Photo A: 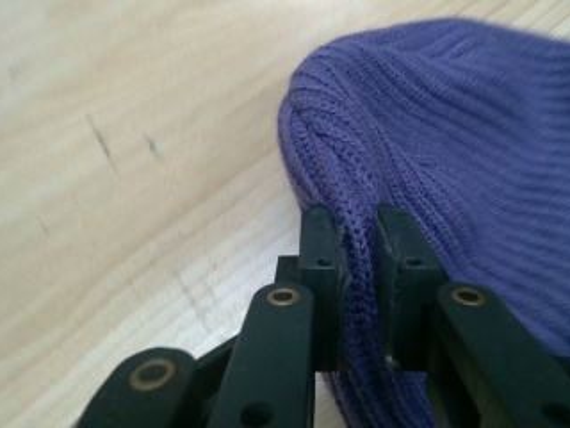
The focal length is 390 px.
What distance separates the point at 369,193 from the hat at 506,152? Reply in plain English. roughly 9.2 centimetres
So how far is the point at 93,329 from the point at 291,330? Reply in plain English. approx 14.2 centimetres
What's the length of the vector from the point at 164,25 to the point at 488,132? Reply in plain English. Estimated: 18.2 centimetres.
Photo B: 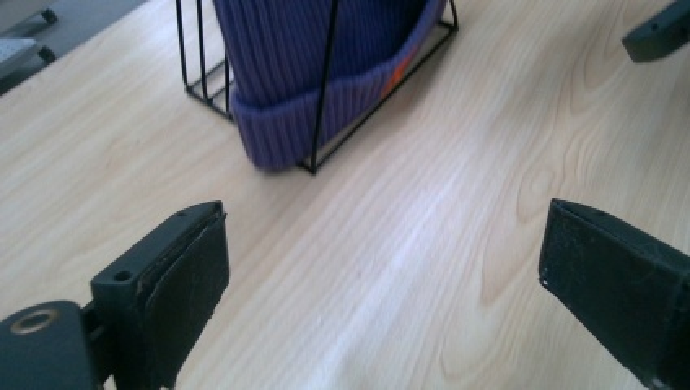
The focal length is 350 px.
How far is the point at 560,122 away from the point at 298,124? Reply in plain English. approx 18.0 centimetres
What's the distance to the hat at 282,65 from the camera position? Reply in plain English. About 19.7 centimetres from the camera.
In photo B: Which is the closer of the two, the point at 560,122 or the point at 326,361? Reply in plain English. It's the point at 326,361.
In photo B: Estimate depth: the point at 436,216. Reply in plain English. 21.8 centimetres.
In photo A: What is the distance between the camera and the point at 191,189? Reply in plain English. It's 18.8 centimetres away.
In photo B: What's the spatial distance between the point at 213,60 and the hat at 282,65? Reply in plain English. The distance is about 17.3 centimetres.
